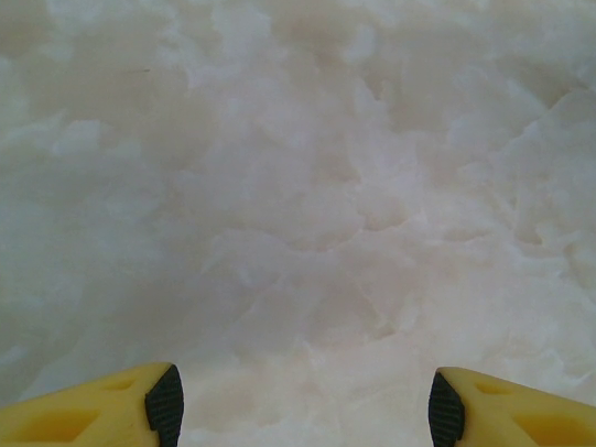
**Question:** What's the distance from my viewpoint to pixel (36,15), in cm?
**Answer:** 18.3 centimetres

**Question:** How far does pixel (195,181) lie from the point of view of this shot, in cm?
**Answer:** 17.7 centimetres

**Question:** Pixel (516,164) and pixel (195,181): distance, in cm?
**Answer:** 15.2 centimetres

**Question:** Can you estimate how far pixel (405,379) is from pixel (477,91), in cm?
**Answer:** 14.4 centimetres

**Question:** From the camera's point of view, is pixel (516,164) more than 15 centimetres away? Return a boolean.
**Answer:** true

